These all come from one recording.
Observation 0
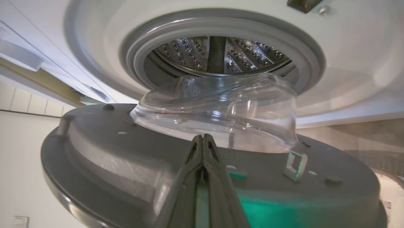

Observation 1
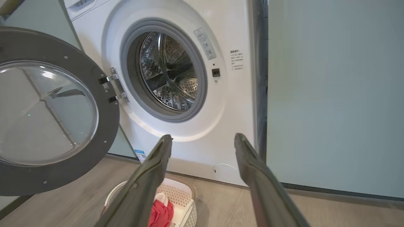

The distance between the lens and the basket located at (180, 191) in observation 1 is 559 millimetres.
